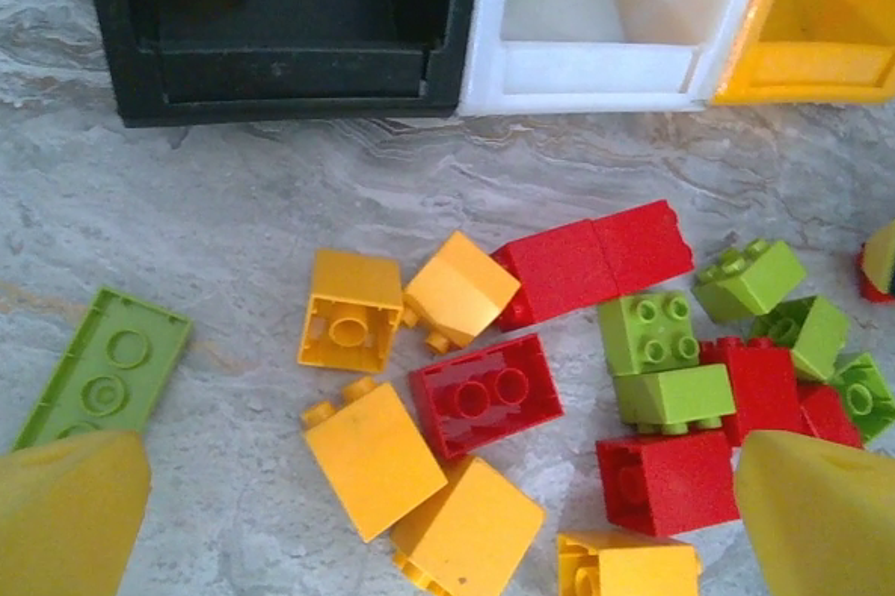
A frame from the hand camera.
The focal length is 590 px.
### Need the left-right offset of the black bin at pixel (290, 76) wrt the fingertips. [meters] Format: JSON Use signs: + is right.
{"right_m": -0.053}

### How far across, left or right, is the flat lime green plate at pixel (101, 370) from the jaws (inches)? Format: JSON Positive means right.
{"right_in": -4.4}

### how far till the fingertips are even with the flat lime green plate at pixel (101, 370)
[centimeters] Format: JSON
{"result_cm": 8.8}

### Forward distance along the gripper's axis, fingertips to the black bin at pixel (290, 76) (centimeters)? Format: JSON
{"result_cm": 14.2}

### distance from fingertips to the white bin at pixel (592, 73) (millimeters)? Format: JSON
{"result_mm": 193}

